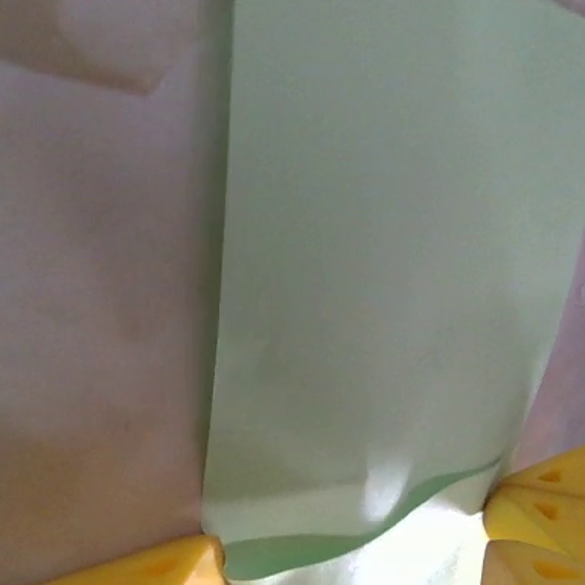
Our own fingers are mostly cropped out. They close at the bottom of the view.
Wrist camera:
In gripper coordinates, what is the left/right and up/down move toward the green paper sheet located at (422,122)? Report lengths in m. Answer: You'd move 0.011 meters to the right and 0.062 meters up.
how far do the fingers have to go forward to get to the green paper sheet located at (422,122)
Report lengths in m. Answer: Roughly 0.036 meters.
